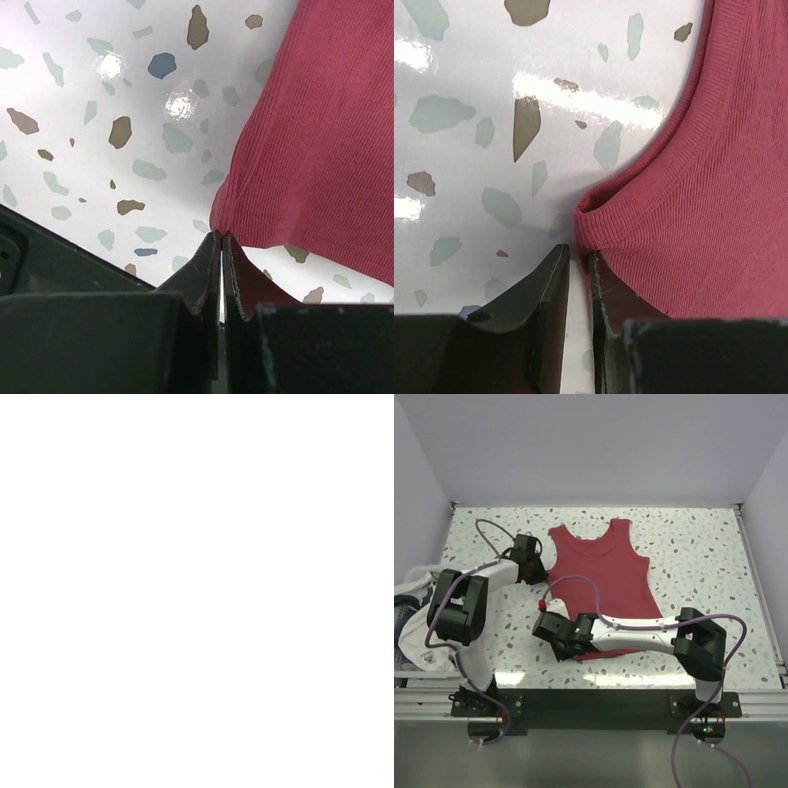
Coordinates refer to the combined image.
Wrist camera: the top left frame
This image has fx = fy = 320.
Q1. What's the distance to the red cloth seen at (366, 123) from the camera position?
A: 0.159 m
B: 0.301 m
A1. A

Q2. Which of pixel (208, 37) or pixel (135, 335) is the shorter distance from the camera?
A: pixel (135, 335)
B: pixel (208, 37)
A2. A

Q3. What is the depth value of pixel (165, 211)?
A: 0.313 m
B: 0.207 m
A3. B

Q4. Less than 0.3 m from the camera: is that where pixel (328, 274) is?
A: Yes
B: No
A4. A

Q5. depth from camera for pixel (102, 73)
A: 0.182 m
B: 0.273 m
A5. A

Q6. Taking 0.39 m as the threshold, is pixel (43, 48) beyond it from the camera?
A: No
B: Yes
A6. A

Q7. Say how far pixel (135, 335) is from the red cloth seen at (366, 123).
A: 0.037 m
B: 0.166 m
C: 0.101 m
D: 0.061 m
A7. B

